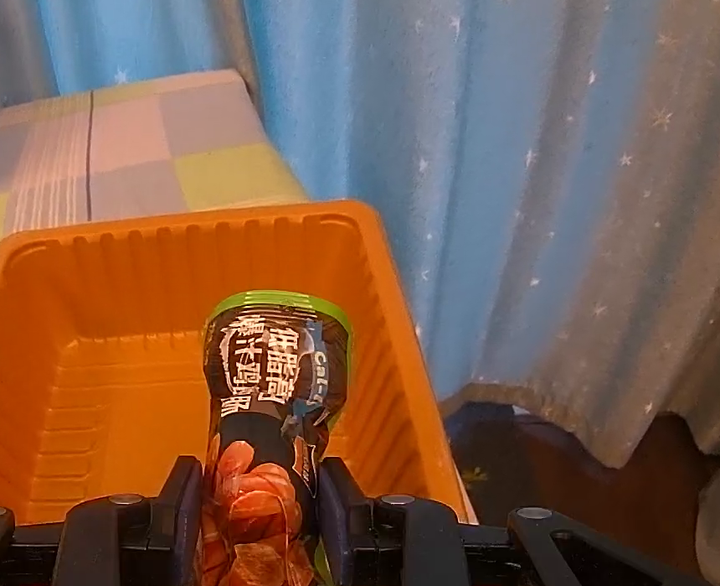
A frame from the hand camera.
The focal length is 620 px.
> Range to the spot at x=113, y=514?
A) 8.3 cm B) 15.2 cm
A) 8.3 cm
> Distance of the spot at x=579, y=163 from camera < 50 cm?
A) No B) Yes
A) No
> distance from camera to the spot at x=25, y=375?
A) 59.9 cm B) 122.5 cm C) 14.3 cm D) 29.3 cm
D) 29.3 cm
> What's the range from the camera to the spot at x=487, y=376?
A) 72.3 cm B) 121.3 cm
B) 121.3 cm
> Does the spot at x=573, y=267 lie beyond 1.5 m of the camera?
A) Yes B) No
B) No
